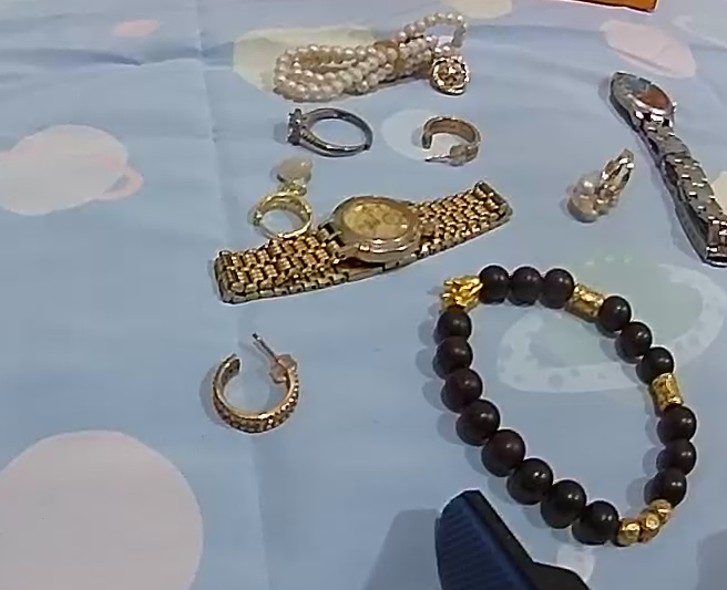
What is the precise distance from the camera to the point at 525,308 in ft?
0.524

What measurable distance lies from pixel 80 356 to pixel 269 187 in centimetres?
6.9

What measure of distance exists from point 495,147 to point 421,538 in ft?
0.397

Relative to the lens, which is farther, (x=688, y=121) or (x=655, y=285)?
(x=688, y=121)

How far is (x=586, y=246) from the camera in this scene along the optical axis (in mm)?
176

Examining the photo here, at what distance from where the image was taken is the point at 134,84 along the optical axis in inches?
8.08

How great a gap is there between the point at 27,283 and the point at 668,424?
151mm

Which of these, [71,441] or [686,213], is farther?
[686,213]

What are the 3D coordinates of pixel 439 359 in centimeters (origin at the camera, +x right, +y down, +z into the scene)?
(1.6, 1.3, 14.4)

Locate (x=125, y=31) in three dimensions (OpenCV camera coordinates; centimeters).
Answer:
(-8.3, -9.9, 22.9)

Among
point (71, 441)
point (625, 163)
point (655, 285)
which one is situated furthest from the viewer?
point (625, 163)

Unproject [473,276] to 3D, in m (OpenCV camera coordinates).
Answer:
(0.026, -0.004, 0.160)

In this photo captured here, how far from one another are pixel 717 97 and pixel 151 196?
8.79 inches

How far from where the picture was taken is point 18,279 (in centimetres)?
14.8

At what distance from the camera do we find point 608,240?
0.179 metres

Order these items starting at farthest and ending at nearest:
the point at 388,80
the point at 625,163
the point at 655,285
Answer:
the point at 388,80, the point at 625,163, the point at 655,285

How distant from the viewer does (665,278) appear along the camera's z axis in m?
0.172

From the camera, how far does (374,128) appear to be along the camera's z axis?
0.653 feet

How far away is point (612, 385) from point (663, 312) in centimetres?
3.1

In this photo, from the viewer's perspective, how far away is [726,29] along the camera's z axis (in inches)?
11.83

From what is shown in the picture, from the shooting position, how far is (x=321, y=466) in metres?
0.128

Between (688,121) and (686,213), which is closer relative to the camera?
(686,213)
